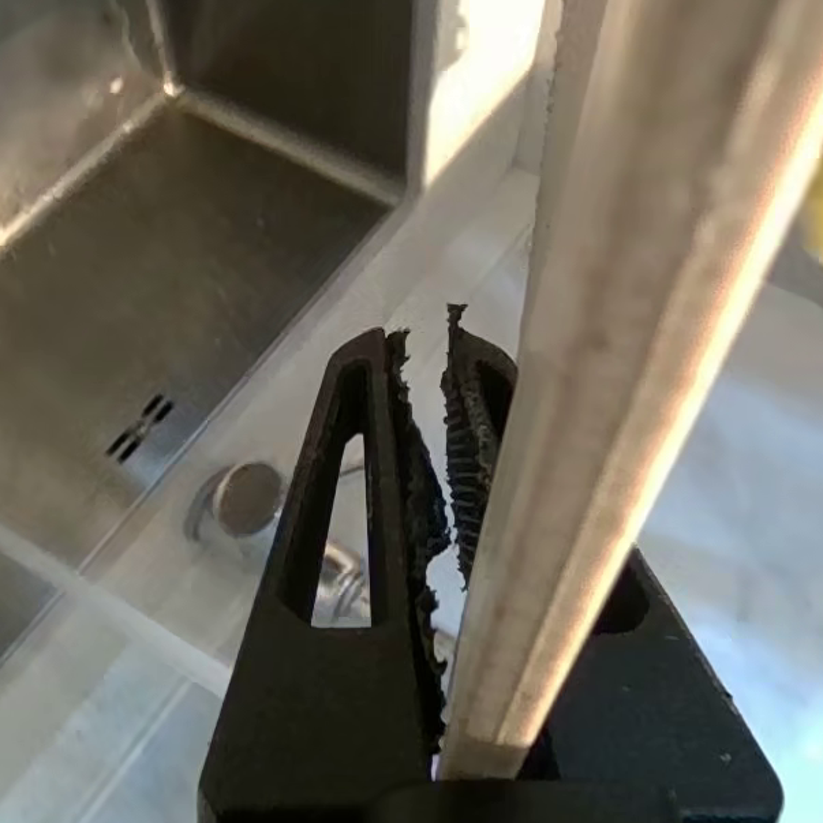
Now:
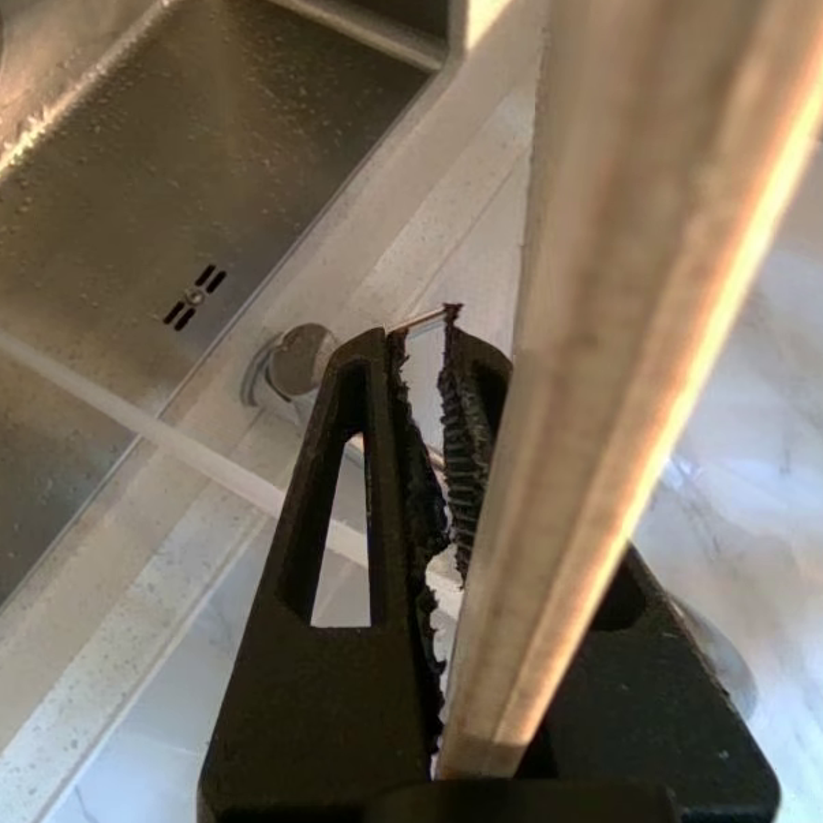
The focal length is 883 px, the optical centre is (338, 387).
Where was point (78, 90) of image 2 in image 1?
[32, 213]
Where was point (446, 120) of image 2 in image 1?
[404, 253]
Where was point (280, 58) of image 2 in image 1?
[239, 187]
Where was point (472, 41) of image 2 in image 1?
[430, 179]
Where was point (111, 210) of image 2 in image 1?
[59, 335]
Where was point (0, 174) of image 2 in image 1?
out of view
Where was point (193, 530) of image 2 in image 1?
[128, 672]
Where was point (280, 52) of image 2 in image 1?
[239, 181]
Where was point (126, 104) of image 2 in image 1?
[81, 227]
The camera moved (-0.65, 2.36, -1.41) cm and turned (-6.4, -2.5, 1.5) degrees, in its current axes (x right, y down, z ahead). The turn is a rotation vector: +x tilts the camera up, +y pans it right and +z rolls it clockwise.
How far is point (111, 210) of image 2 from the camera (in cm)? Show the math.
Same point in image 1: (59, 335)
Lens distortion: small
Without the rotation = (59, 335) rotated by (6.4, 2.5, -1.5) degrees = (95, 243)
Disparity in y = 243 - 210 = 33 px
Pixels from centre = 243 - 387 = -144 px
Depth = (focal length × move down - pixels from centre × move ahead) / disparity = (883 × 2.36 - (-144) × (-1.41)) / 33 = (2083.88 - 203.04) / 33 = 1880.84 / 33 = 57.0 cm
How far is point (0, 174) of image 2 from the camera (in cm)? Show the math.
Same point in image 1: out of view, so can't triangulate
Depth ≈ 58.2 cm
